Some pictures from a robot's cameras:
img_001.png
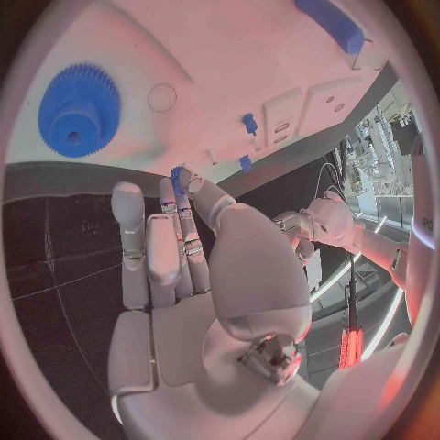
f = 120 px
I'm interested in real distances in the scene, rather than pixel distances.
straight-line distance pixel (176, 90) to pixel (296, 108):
0.155 metres
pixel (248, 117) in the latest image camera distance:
0.127 metres
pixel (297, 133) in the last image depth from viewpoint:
0.185 metres
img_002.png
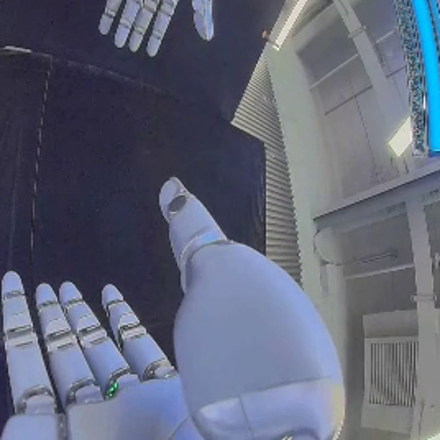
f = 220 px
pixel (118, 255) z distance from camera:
0.700 metres
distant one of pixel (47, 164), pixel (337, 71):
pixel (337, 71)
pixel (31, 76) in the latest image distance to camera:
0.532 metres
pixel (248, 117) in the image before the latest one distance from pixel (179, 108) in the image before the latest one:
0.084 metres
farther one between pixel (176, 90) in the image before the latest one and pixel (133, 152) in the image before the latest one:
pixel (133, 152) in the image before the latest one
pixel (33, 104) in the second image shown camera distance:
0.541 metres
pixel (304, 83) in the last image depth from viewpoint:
2.325 metres
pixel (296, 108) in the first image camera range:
0.121 metres
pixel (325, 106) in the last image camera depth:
2.634 metres
